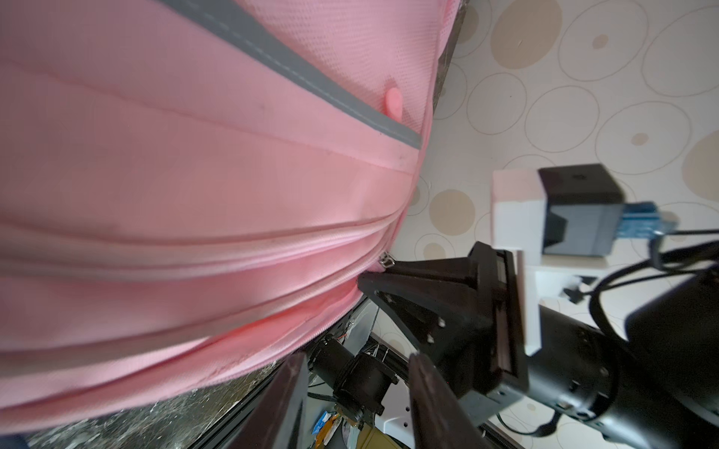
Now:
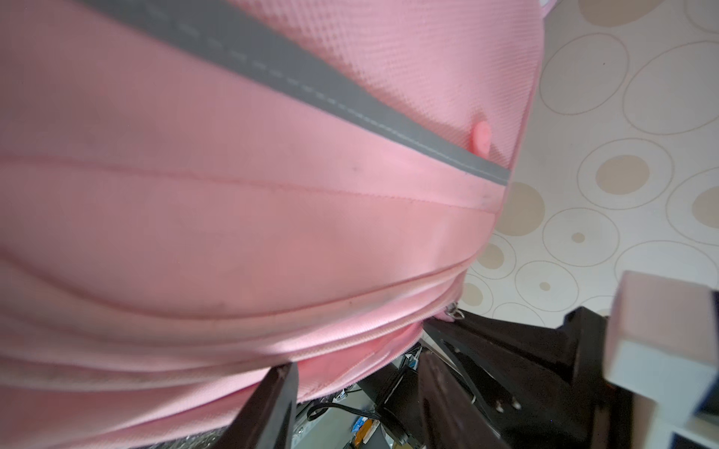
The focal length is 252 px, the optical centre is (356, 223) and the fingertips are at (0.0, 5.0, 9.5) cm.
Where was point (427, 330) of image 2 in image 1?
[362, 285]
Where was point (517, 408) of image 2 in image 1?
[442, 326]
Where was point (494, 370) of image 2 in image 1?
[421, 297]
